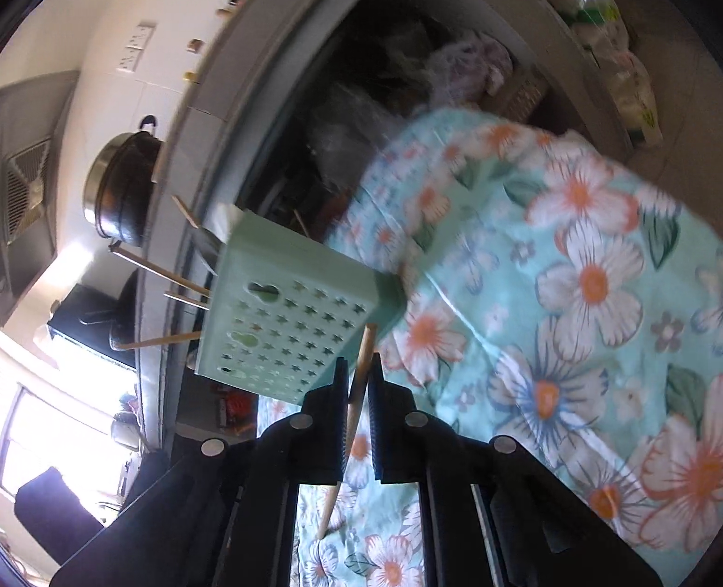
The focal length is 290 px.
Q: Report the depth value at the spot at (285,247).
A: 20cm.
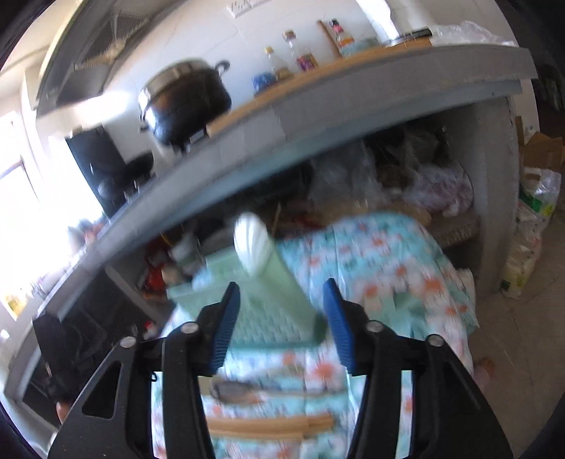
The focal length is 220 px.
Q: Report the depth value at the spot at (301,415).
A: 18cm.
